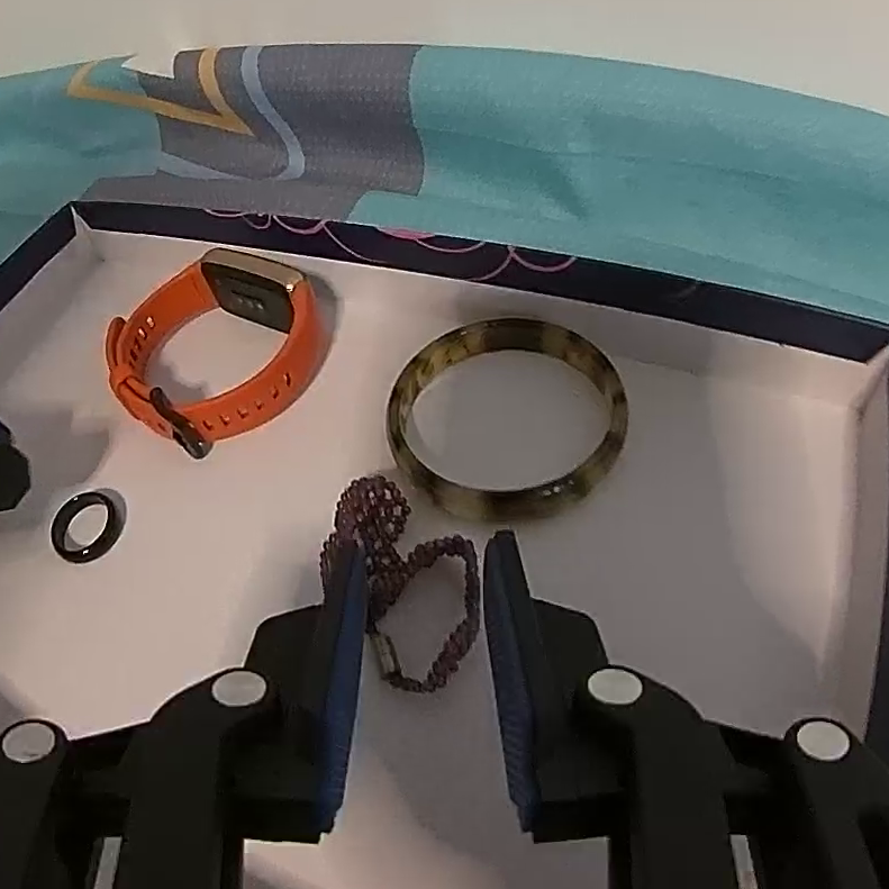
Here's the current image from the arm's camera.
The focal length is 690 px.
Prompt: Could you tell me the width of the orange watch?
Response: I'd say 2.5 inches.

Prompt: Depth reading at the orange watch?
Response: The camera is 8.1 inches from the orange watch.

